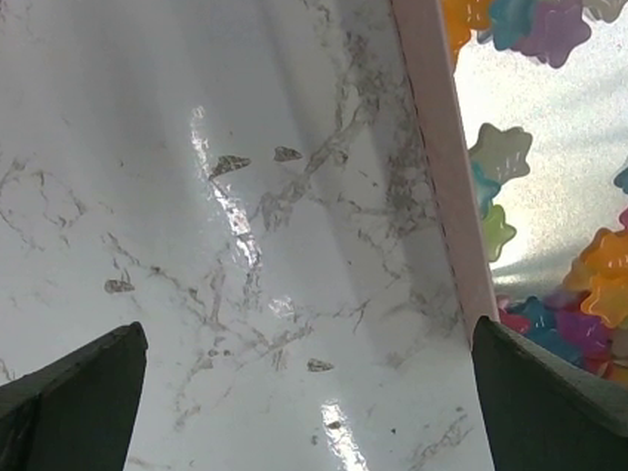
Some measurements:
Of the point at 206,402 and the point at 215,181, nearest the camera position is the point at 215,181.
Of the point at 55,459 and the point at 627,342, nearest the camera position is the point at 55,459.
Of the point at 18,456 and the point at 206,197, nearest the camera position is the point at 18,456.
In this image, the depth of the point at 443,350 is roughly twenty-four centimetres.
The 3D distance between the point at 206,402 and the point at 443,350 comes to ten centimetres.
A straight line from the point at 627,342 to the point at 55,459 would be twenty-one centimetres long.
A straight line from the point at 206,197 to the point at 18,456 would be thirteen centimetres long.
